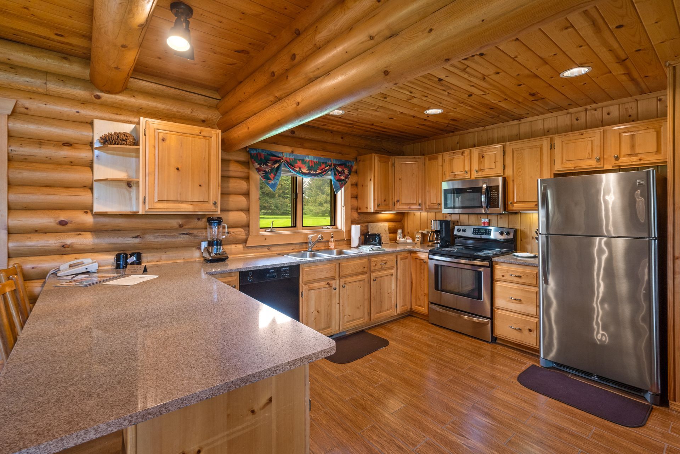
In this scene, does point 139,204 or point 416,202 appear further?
point 416,202

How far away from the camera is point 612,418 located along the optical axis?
2201mm

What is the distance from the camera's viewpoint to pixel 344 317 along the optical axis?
3.62 metres

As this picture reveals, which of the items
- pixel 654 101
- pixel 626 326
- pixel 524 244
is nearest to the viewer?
pixel 626 326

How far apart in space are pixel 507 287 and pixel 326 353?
2.85 m

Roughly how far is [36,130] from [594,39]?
400 centimetres

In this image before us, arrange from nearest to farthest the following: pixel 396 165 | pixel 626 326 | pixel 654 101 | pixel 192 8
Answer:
1. pixel 192 8
2. pixel 626 326
3. pixel 654 101
4. pixel 396 165

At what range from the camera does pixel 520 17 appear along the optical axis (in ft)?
3.97

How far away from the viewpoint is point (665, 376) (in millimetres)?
2422

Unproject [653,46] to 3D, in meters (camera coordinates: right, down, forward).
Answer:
(2.13, -1.22, 2.17)

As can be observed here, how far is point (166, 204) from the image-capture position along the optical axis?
2619mm

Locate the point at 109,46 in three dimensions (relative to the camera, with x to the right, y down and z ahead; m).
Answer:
(-1.39, -1.08, 1.92)

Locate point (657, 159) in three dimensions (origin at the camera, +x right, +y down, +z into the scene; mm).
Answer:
(2718, -580, 2732)

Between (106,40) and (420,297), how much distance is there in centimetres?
389

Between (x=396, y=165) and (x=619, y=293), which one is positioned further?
(x=396, y=165)

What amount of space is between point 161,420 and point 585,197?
10.6 feet

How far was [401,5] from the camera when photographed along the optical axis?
58.5 inches

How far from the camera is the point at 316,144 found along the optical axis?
4.09 metres

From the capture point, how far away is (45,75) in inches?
95.2

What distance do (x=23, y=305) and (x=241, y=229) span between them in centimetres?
177

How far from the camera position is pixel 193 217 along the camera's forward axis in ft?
10.0

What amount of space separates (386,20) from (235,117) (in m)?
1.78

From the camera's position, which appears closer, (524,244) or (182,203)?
(182,203)
